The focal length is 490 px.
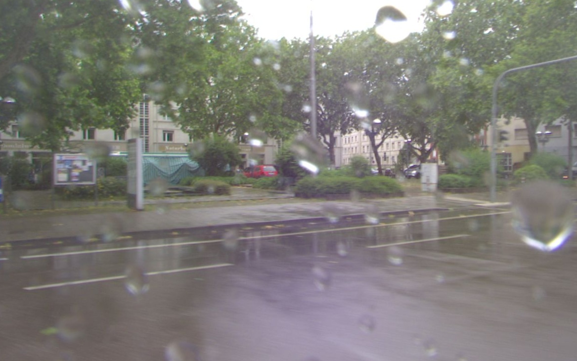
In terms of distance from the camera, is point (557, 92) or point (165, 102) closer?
point (165, 102)

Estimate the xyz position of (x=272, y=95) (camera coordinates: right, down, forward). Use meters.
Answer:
(-1.62, -8.46, 50.02)

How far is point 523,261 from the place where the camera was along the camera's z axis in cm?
805

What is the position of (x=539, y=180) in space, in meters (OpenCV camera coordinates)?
(16.19, 0.00, 30.04)

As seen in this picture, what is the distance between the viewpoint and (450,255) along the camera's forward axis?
866 cm

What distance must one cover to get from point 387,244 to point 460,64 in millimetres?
38923

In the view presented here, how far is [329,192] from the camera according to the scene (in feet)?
70.7

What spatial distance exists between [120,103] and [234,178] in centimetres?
1647

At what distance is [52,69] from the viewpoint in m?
27.3

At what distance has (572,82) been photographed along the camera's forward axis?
35.6 m

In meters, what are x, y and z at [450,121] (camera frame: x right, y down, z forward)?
(16.49, -5.74, 47.99)

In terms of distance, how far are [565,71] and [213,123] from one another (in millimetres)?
36223

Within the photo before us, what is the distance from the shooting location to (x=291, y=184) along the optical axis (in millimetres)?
27420

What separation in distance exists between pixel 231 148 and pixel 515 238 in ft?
92.1

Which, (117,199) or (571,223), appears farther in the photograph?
(117,199)

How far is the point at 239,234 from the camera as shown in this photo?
1401 cm

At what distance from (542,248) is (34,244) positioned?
1095cm

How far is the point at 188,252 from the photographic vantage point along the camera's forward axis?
31.5 feet

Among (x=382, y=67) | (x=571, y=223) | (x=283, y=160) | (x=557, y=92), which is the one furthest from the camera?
(x=382, y=67)

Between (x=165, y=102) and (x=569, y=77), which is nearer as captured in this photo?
(x=165, y=102)

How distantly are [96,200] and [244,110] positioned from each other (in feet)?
89.1

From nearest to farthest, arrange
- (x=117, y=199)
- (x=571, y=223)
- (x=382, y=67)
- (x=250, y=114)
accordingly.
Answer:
(x=571, y=223) < (x=117, y=199) < (x=250, y=114) < (x=382, y=67)

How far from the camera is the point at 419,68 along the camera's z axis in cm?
5303
